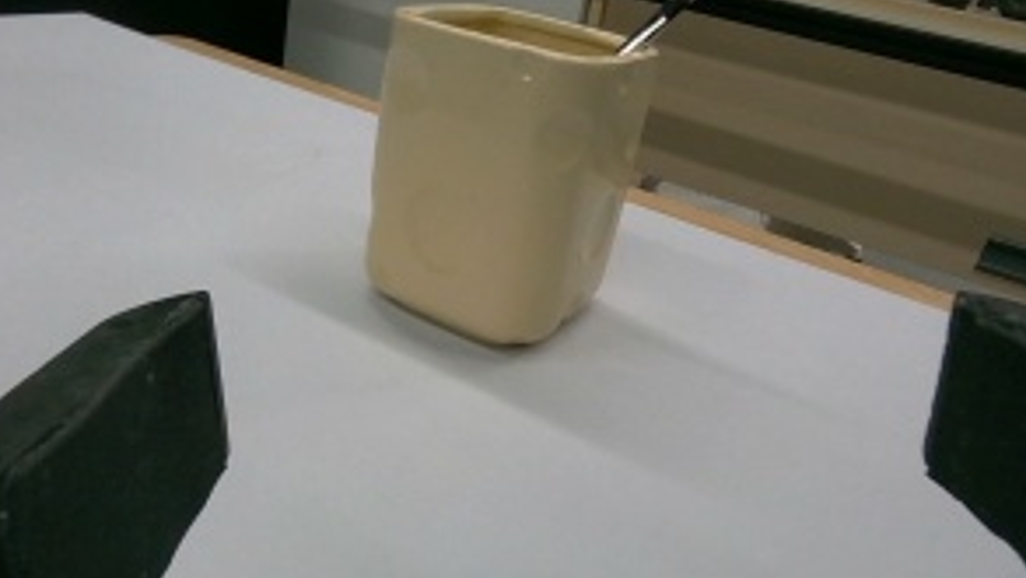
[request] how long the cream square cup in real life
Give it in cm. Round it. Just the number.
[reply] 13
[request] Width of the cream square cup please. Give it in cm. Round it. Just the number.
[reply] 9
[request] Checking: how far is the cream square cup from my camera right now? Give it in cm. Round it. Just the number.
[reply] 24
